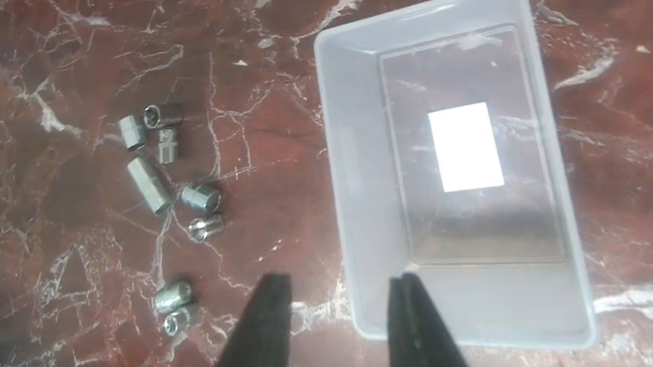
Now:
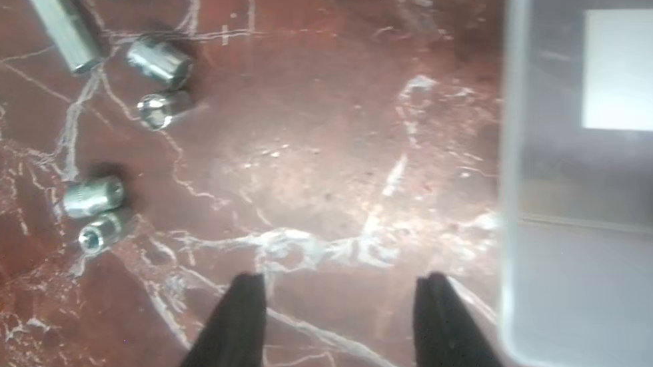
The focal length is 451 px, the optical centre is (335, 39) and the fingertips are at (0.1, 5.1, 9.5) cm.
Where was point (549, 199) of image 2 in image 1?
[440, 248]
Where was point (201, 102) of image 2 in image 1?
[229, 220]
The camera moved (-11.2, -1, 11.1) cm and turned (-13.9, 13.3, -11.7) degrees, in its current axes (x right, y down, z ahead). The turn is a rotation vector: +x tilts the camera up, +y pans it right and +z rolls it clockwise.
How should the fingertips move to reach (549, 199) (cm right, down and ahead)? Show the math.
Same point in image 1: (440, 248)
Lens distortion: small
Without the rotation = (440, 248) rotated by (13.9, -13.3, 11.7) degrees = (300, 129)
Shift in x = 300 - 549 = -249 px
Pixels from centre = 300 - 335 = -35 px
Depth = (focal length * move right - pixels from centre * move ahead) / shift = (451 * (-11.2) - (-35) * 11.1) / (-249) = (-5051.2 - (-388.5)) / (-249) = -4662.7 / (-249) = 18.7 cm
Right of the camera ~ 8.9 cm
Down from the camera ~ 6.2 cm
From the fingertips = (right, down, depth) - fingertips = (8.9, 6.2, 18.7) - (0.1, 5.1, 9.5) = (8.8, 1.1, 9.2) cm
Is that point where the fingertips would close? no
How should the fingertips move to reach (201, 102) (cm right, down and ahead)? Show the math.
Same point in image 1: (229, 220)
Lens distortion: small
Without the rotation = (229, 220) rotated by (13.9, -13.3, 11.7) degrees = (95, 77)
Shift in x = 95 - 201 = -106 px
Pixels from centre = 95 - 335 = -240 px
Depth = (focal length * move right - pixels from centre * move ahead) / shift = (451 * (-11.2) - (-240) * 11.1) / (-106) = (-5051.2 - (-2664)) / (-106) = -2387.2 / (-106) = 22.5 cm
Right of the camera ~ -6.7 cm
Down from the camera ~ 2.9 cm
From the fingertips = (right, down, depth) - fingertips = (-6.7, 2.9, 22.5) - (0.1, 5.1, 9.5) = (-6.8, -2.2, 13.0) cm
Is that point where the fingertips would close? no
